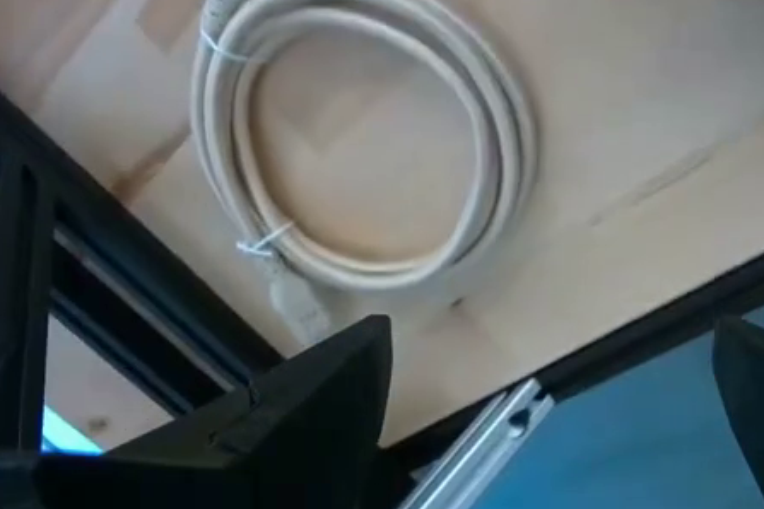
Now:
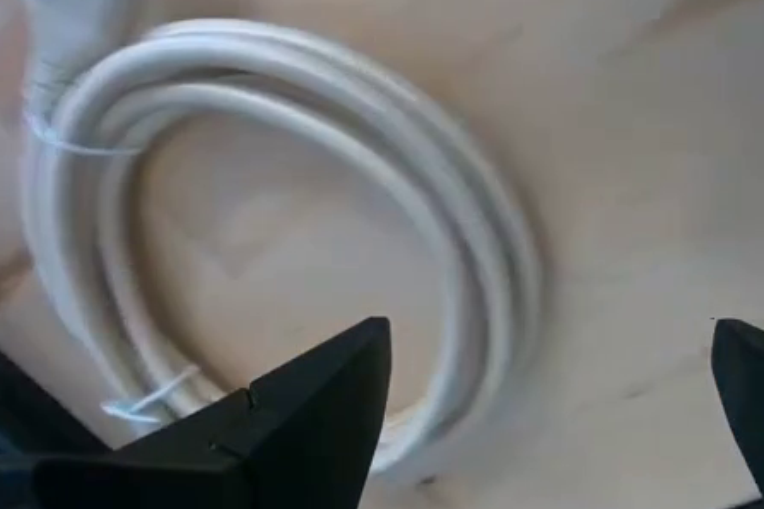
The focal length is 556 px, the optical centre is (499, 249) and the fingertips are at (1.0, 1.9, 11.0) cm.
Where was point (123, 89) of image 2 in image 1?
[267, 14]
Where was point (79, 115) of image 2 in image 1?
[235, 33]
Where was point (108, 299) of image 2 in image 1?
[238, 169]
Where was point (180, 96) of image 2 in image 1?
[302, 19]
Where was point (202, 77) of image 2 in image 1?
[318, 5]
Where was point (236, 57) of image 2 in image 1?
out of view
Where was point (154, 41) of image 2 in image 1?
out of view
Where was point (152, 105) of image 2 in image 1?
[283, 25]
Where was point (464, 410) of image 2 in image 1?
[480, 239]
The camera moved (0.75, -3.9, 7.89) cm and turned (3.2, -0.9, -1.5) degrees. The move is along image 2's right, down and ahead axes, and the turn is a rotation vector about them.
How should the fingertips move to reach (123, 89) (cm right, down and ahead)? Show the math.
Same point in image 1: (267, 14)
Lens distortion: small
Without the rotation = (267, 14) rotated by (-3.2, 0.9, 1.5) degrees = (288, 45)
Disparity in x = 288 - 123 = 165 px
Pixels from centre = 288 - 499 = -211 px
Depth = (focal length * move right - pixels from centre * move ahead) / disparity = (556 * 0.75 - (-211) * 7.89) / 165 = (417 - (-1664.79)) / 165 = 2081.79 / 165 = 12.6 cm
Right of the camera = (x - centre x) * depth / focal length = (123 - 499) * 12.6 / 556 = -8.5 cm
Down from the camera = (y - centre y) * depth / focal length = (89 - 249) * 12.6 / 556 = -3.6 cm
From the fingertips = (right, down, depth) - fingertips = (-8.5, -3.6, 12.6) - (1.0, 1.9, 11.0) = (-9.5, -5.5, 1.6) cm
Would closing now pinch that exact spot? no
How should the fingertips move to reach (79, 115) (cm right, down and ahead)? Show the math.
Same point in image 1: (235, 33)
Lens distortion: small
Without the rotation = (235, 33) rotated by (-3.2, 0.9, 1.5) degrees = (256, 63)
Disparity in x = 256 - 79 = 177 px
Pixels from centre = 256 - 499 = -243 px
Depth = (focal length * move right - pixels from centre * move ahead) / disparity = (556 * 0.75 - (-243) * 7.89) / 177 = (417 - (-1917.27)) / 177 = 2334.27 / 177 = 13.2 cm
Right of the camera = (x - centre x) * depth / focal length = (79 - 499) * 13.2 / 556 = -10.0 cm
Down from the camera = (y - centre y) * depth / focal length = (115 - 249) * 13.2 / 556 = -3.2 cm
From the fingertips = (right, down, depth) - fingertips = (-10.0, -3.2, 13.2) - (1.0, 1.9, 11.0) = (-11.0, -5.1, 2.2) cm
Would closing now pinch that exact spot? no
